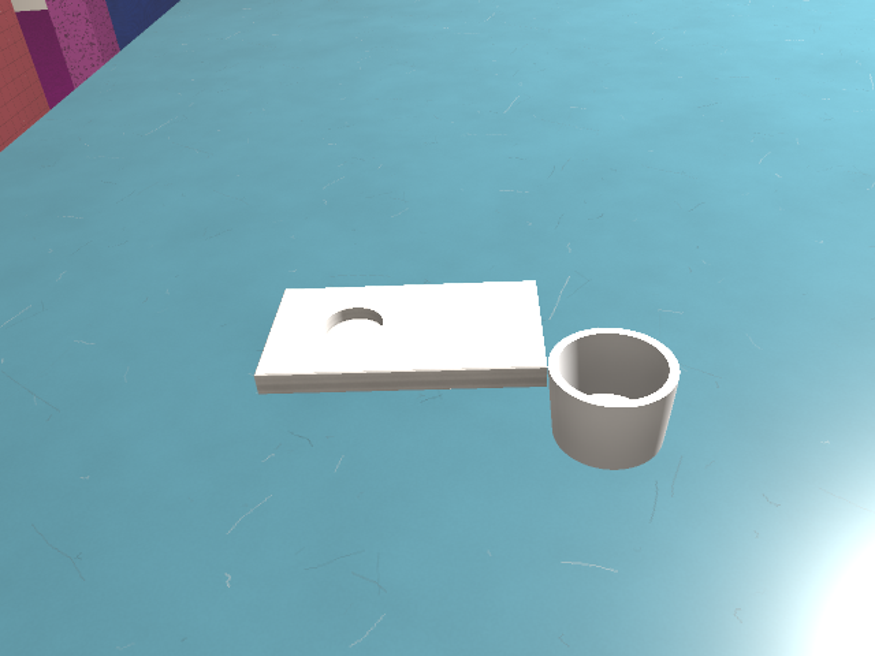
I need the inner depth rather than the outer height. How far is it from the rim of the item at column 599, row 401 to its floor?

2.3 cm

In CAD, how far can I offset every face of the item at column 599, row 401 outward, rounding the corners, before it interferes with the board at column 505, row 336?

1.0 cm

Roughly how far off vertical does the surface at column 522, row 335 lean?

90 deg

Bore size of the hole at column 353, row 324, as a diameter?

2.1 cm

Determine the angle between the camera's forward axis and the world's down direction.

55 deg

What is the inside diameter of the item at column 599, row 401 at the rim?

3.1 cm

